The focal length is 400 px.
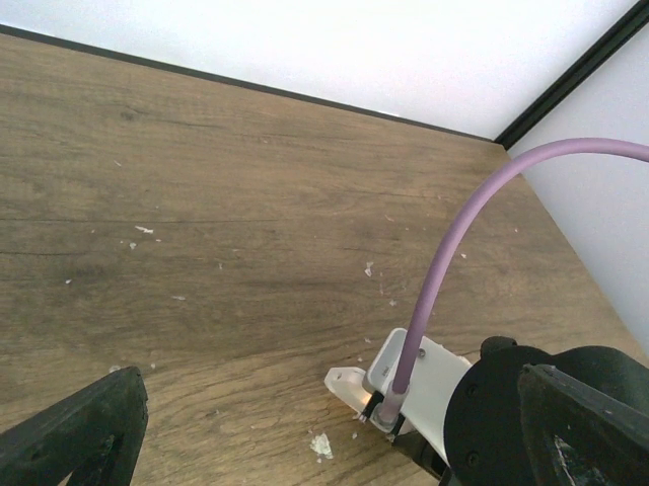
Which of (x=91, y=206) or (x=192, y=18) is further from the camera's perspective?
(x=192, y=18)

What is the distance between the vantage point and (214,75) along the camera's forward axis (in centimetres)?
54.3

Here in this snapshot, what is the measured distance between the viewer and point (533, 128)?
2.767ft

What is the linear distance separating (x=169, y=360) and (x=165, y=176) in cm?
18.6

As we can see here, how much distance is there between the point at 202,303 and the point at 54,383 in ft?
0.38

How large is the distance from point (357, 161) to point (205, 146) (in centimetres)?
21.5

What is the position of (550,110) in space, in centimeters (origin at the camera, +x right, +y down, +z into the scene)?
(45.7, -28.0, 81.2)

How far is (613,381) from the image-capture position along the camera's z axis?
4.82 inches

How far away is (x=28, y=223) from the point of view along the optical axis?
0.993 feet

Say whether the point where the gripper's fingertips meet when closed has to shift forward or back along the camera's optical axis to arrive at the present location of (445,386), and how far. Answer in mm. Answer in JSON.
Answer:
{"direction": "forward", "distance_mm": 126}

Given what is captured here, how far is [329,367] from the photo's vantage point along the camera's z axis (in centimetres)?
35.6

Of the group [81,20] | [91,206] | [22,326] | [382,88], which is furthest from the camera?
[382,88]

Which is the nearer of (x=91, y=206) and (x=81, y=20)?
(x=91, y=206)

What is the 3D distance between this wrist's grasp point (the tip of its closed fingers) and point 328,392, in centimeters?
26.3

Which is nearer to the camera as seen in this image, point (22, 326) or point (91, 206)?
point (22, 326)

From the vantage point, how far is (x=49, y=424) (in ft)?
0.21

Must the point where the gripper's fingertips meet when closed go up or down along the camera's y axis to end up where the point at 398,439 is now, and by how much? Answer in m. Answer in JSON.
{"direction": "down", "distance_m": 0.101}

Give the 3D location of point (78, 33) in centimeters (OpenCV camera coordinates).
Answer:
(-28.8, -24.5, 45.2)

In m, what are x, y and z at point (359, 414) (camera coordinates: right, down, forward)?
(0.026, 0.141, 0.331)

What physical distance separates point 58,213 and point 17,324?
97 millimetres

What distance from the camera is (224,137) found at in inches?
18.14

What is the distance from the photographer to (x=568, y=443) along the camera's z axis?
7.6 centimetres

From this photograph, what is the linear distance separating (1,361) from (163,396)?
101 millimetres

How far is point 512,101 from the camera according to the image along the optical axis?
2.613 ft

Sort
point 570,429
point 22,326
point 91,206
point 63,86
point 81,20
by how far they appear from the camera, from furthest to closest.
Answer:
point 81,20 > point 63,86 > point 91,206 > point 22,326 > point 570,429

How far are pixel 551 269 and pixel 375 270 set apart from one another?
367mm

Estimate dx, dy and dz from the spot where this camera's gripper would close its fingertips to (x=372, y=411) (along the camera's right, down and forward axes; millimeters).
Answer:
(25, 62, 137)
